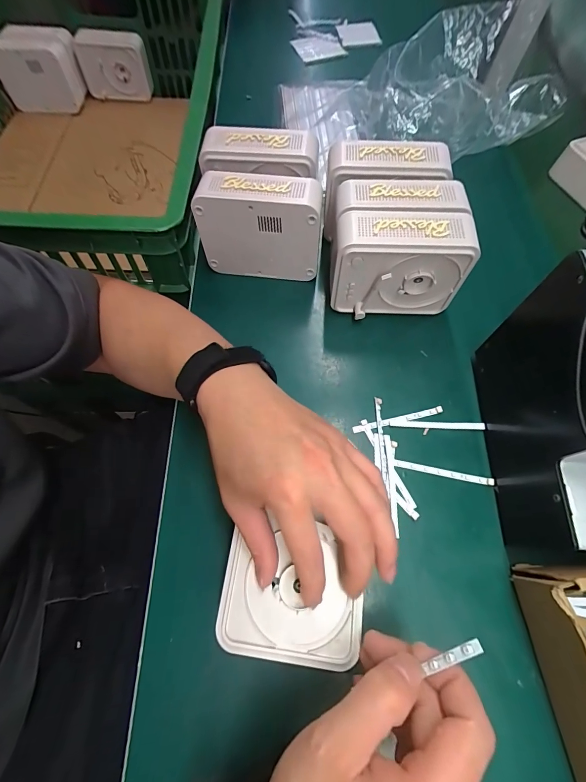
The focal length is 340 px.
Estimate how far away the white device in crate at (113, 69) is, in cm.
69.9
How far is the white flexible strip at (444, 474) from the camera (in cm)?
30.6
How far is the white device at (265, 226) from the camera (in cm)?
36.7
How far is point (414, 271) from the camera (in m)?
0.31
